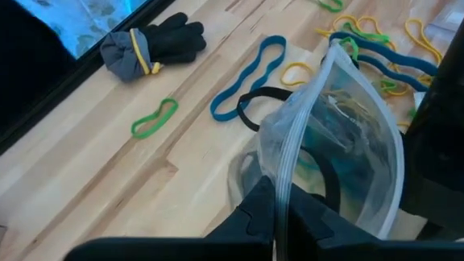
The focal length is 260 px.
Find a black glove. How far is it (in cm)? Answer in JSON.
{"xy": [175, 39], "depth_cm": 37.6}
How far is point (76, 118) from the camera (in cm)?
37.6
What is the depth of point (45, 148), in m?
0.359
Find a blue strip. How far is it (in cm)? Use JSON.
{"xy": [274, 40], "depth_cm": 39.3}
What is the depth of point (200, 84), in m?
0.378
